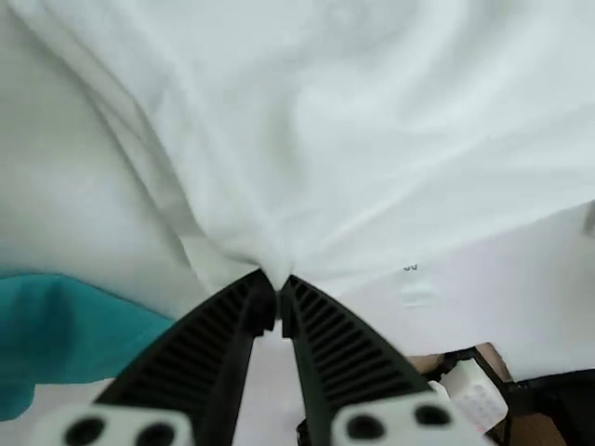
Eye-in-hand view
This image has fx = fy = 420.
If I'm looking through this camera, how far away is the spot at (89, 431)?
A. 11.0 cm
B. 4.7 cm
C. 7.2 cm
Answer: C
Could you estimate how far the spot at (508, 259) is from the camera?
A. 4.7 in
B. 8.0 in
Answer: B
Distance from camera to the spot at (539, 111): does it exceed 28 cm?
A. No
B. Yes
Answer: A
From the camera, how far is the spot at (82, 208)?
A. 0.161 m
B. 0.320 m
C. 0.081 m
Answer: A
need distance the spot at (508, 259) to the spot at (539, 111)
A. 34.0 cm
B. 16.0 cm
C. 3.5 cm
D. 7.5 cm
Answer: D
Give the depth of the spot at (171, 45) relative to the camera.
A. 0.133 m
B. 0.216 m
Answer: A
